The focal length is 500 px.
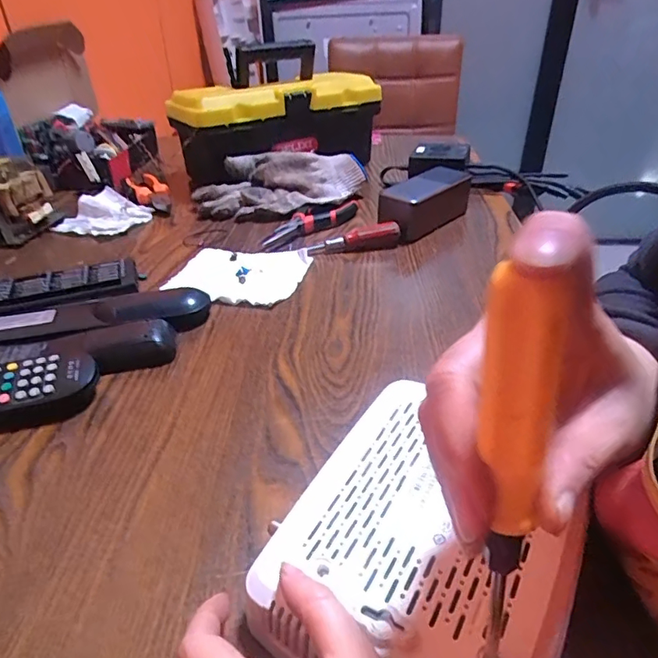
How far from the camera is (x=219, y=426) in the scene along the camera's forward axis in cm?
34.5

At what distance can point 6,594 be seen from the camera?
0.25 metres

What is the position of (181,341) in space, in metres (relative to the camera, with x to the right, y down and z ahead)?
(-0.124, 0.011, 0.422)

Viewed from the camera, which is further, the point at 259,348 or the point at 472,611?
the point at 259,348

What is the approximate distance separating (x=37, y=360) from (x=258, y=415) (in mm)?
165

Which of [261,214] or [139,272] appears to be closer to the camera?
[139,272]

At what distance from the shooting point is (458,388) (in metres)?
0.15

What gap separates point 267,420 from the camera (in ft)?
1.15

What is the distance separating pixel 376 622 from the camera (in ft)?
0.66

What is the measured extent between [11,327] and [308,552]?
1.080 feet

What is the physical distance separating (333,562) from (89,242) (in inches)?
19.93

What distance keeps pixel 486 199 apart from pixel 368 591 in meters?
0.58

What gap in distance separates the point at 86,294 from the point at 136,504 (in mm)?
244

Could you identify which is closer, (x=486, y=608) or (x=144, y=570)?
(x=486, y=608)

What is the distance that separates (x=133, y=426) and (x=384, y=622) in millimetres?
220

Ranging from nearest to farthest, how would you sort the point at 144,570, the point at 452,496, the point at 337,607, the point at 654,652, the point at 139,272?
the point at 452,496, the point at 337,607, the point at 654,652, the point at 144,570, the point at 139,272

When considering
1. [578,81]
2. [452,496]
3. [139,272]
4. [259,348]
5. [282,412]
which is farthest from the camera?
[578,81]

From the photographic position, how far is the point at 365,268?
539 mm

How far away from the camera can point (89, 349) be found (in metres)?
0.40

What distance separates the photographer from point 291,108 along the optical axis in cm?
68.8

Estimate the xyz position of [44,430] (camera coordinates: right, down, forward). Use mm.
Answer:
(-193, 69, 340)

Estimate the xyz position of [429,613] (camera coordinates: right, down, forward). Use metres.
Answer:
(0.041, 0.117, 0.206)

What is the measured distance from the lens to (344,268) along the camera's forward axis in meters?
0.54
